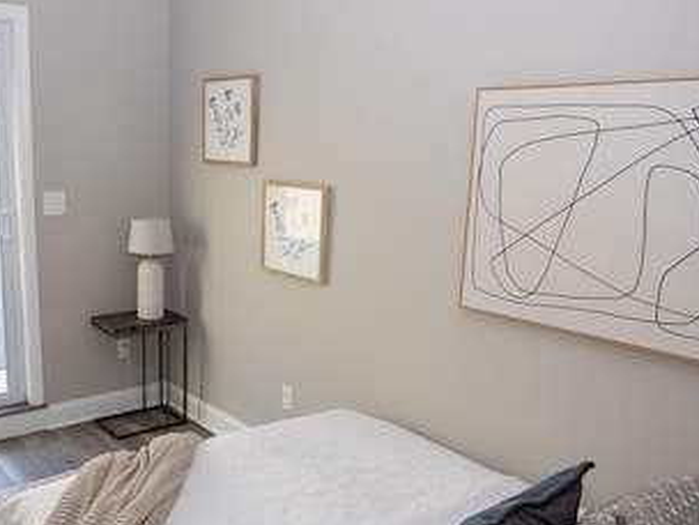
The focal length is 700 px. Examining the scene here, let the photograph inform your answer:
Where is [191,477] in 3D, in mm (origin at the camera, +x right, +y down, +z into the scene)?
(-521, 710, 2203)

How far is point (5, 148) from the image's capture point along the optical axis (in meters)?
3.39

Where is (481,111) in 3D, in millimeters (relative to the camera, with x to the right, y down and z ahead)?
(414, -497, 2504)

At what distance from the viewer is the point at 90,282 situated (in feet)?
12.3

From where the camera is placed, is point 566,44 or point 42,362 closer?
point 566,44

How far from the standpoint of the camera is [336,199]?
3056 mm

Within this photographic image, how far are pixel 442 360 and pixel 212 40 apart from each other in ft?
6.62

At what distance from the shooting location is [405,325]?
2.86m

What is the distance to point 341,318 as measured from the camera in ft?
10.2

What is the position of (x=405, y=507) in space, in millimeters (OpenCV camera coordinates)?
(159, 755, 2177)

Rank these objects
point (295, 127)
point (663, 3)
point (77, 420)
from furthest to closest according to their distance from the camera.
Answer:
point (77, 420) > point (295, 127) > point (663, 3)

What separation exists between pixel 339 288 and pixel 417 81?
36.1 inches

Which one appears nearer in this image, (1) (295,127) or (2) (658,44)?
(2) (658,44)

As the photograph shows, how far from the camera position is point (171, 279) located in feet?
13.3

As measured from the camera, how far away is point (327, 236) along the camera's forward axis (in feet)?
10.2

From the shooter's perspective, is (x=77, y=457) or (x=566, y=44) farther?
(x=77, y=457)

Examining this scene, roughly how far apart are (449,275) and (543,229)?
0.41 meters

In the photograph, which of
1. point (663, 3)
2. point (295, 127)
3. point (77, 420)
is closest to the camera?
point (663, 3)

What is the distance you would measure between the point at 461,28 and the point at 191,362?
2.36 m

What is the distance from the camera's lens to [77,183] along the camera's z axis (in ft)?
11.8

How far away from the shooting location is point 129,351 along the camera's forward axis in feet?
13.1

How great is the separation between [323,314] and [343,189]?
0.57 metres

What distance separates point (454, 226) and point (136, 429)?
218 centimetres
